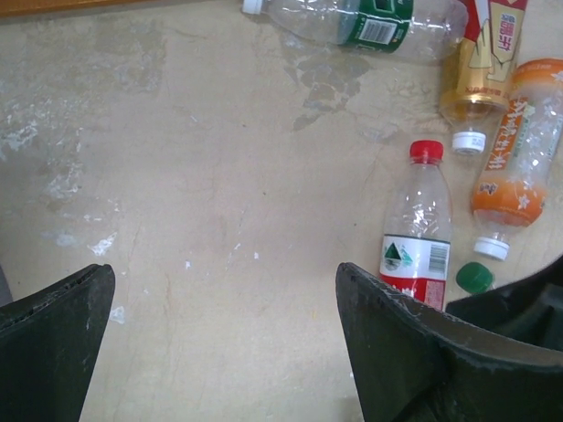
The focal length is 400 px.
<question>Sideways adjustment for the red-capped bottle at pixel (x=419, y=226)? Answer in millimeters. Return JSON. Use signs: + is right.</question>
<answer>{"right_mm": 177}</answer>
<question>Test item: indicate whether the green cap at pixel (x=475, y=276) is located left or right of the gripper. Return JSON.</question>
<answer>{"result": "right"}</answer>
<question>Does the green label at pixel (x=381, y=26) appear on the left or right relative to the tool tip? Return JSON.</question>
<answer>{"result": "right"}</answer>
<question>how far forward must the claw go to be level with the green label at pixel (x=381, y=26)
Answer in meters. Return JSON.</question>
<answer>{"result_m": 0.306}</answer>
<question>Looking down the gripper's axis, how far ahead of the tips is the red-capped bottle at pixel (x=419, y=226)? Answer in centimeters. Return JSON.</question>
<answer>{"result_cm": 15.7}</answer>
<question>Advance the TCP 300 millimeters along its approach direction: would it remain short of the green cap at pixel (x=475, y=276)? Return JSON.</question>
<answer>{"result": false}</answer>
